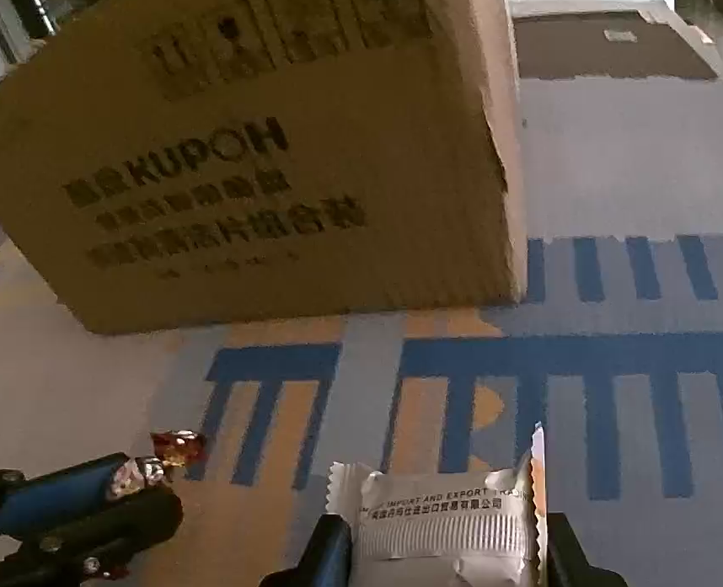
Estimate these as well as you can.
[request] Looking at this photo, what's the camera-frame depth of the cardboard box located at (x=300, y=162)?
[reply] 16.0 cm
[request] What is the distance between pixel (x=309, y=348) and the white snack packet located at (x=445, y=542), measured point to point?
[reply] 12.5 cm
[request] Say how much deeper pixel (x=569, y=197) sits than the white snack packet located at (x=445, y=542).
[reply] 13.5 cm
